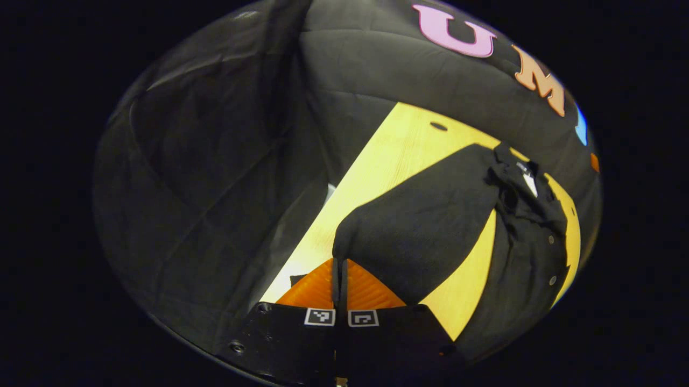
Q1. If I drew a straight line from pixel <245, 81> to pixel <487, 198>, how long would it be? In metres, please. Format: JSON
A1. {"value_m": 0.594}

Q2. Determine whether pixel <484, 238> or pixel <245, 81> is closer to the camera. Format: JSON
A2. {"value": "pixel <484, 238>"}

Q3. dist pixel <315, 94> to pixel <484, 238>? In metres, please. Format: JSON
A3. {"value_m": 0.743}

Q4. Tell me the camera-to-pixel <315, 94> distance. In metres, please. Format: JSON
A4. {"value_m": 0.578}

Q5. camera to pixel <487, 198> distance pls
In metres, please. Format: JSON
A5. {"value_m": 0.201}

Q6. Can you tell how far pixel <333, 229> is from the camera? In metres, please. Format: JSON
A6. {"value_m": 0.173}

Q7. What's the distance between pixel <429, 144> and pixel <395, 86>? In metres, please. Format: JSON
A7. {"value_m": 0.354}

